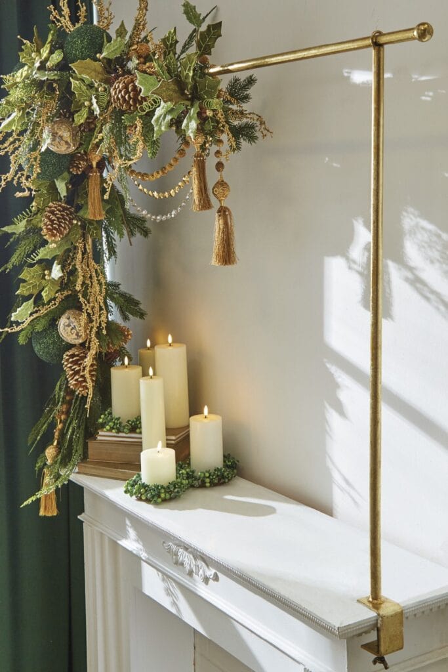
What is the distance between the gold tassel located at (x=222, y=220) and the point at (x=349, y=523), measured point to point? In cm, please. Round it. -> 65 centimeters
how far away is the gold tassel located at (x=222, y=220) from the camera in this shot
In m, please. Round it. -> 2.30 meters
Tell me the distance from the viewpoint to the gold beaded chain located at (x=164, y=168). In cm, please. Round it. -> 238 centimeters
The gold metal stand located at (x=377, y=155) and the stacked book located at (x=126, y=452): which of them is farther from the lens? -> The stacked book
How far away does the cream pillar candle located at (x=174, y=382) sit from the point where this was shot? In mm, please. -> 2641 millimeters
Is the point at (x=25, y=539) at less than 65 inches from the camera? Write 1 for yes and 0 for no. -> 0
